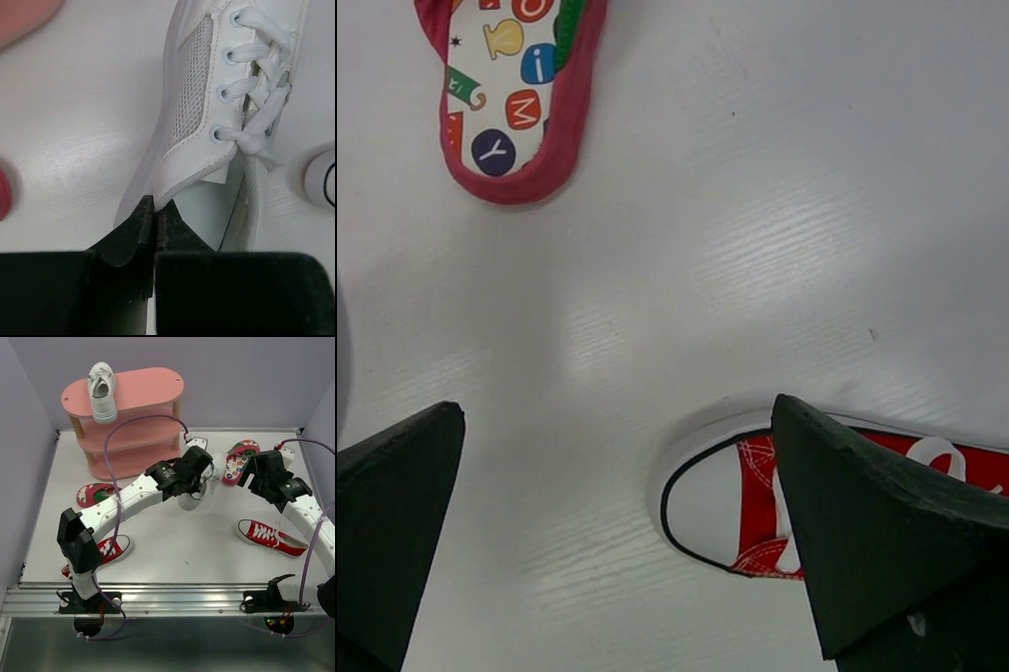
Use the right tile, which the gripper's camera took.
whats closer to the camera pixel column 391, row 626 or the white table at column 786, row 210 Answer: Pixel column 391, row 626 is the nearer one.
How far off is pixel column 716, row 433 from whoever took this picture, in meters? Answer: Pixel column 716, row 433 sits about 0.303 meters away.
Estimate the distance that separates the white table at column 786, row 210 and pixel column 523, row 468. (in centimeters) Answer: About 22.2 centimeters apart.
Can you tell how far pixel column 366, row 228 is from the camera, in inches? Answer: That's 13.6 inches.
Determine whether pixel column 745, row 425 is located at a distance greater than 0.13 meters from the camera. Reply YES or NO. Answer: YES
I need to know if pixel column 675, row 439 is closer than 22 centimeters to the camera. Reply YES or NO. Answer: NO
